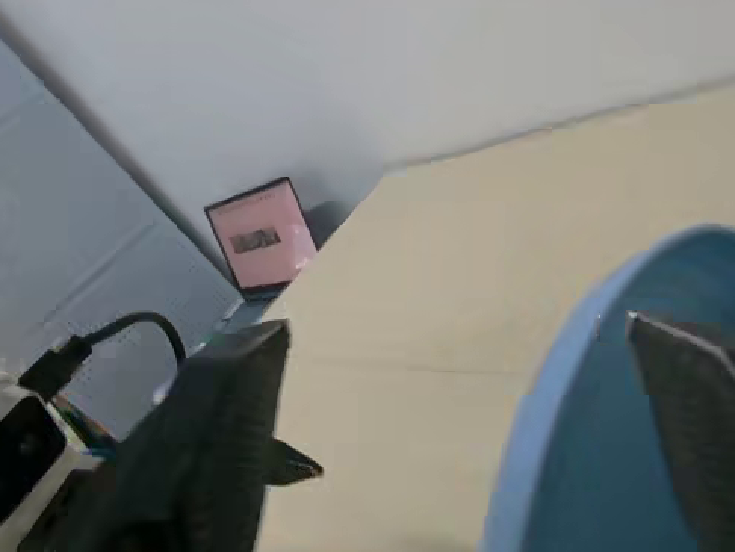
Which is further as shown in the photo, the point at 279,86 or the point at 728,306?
the point at 279,86

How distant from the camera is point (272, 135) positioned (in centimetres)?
99.3

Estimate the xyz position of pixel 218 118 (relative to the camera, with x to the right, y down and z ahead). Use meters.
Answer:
(-0.254, -0.270, 1.037)

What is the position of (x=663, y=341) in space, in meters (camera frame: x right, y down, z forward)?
(0.046, 0.010, 0.090)

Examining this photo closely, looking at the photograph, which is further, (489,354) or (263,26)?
(263,26)

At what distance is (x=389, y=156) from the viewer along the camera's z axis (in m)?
0.892

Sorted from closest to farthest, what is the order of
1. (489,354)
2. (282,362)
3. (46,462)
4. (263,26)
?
(282,362), (46,462), (489,354), (263,26)

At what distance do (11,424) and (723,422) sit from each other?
0.237 metres

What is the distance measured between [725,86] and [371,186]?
1.723 ft

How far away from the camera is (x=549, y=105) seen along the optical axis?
69.6cm

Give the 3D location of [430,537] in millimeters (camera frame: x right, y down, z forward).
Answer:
(39, 161, 366)

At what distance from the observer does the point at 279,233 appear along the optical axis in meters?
1.123

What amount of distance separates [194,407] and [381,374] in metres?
0.450

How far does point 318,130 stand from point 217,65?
7.62 inches

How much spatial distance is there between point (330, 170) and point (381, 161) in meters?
0.110

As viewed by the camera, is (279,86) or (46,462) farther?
(279,86)

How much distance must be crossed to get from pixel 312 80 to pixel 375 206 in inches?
8.49

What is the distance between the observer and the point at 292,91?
0.905 meters

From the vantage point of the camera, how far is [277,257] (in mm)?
1168

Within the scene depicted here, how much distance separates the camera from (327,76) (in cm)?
84.9

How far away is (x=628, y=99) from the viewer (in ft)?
2.080

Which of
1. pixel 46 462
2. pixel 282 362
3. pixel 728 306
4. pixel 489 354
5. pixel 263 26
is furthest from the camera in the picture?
pixel 263 26

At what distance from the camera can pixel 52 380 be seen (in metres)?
0.261
